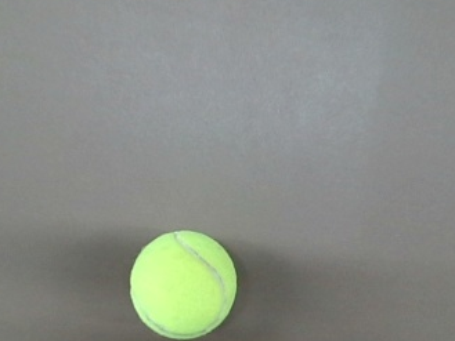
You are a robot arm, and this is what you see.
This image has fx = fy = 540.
1. What's the actual width across the yellow-green tennis ball? Report lengths in m. Round it. Reply in plain English.
The true width of the yellow-green tennis ball is 0.07 metres.
2. Find the depth of the yellow-green tennis ball. Report lengths in m. Round it. Reply in plain English.
From the lens, the yellow-green tennis ball is about 0.33 metres away.
